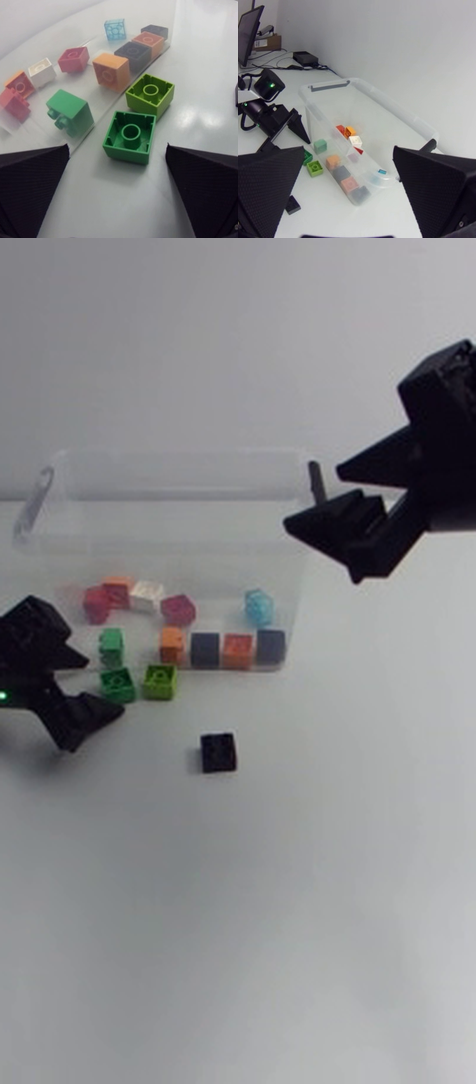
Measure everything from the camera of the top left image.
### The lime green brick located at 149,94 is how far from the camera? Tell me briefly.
That's 12.8 centimetres.

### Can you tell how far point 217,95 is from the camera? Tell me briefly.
Somewhere near 14.3 centimetres.

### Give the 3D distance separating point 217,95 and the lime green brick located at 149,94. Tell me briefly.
It's about 8.1 centimetres.

